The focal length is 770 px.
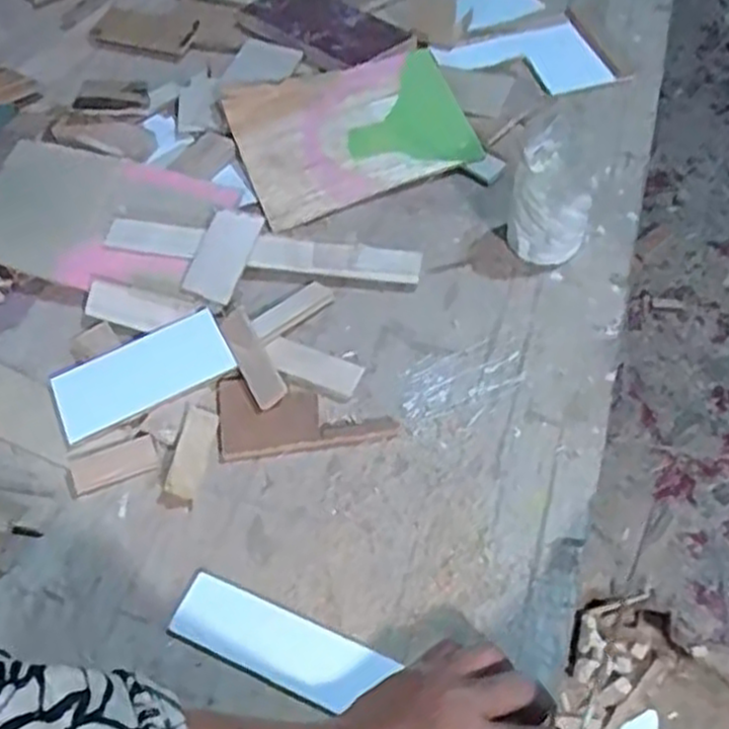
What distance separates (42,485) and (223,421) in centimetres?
13.6

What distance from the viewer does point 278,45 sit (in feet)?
2.644

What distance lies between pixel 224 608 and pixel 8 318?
0.319 m

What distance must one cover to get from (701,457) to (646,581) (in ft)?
0.749

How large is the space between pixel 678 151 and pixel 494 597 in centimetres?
130.1

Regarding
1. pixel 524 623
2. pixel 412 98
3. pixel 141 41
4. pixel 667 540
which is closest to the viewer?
pixel 524 623

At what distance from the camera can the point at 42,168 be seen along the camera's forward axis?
0.698m

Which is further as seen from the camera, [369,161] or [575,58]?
[575,58]

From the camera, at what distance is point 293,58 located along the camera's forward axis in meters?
0.793

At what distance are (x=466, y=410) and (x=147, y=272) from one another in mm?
288

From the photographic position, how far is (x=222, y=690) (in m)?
0.485

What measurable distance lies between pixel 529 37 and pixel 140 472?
620 mm

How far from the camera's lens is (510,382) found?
1.968ft

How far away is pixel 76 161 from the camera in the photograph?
702 millimetres

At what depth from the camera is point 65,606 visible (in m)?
0.512

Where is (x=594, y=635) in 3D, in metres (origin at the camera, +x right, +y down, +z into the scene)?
(0.322, 0.378, 1.081)

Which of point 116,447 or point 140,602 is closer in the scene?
point 140,602

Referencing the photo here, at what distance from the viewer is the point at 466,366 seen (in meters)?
0.612

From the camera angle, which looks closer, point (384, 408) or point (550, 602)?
point (550, 602)

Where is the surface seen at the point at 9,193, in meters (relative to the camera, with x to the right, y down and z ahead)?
(-0.318, -0.153, 0.695)

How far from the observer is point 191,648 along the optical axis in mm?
494

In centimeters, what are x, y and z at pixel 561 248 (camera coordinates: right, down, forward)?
(16.7, -9.8, 65.6)

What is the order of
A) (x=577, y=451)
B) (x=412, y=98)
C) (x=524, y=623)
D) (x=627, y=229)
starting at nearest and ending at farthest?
(x=524, y=623)
(x=577, y=451)
(x=627, y=229)
(x=412, y=98)
